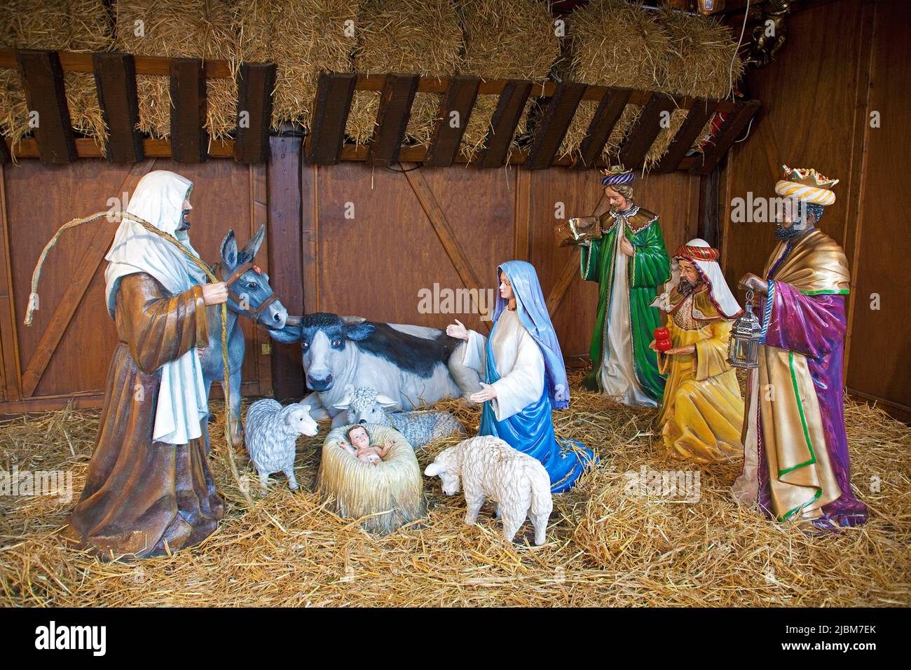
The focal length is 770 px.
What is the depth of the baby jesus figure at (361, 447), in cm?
466.0
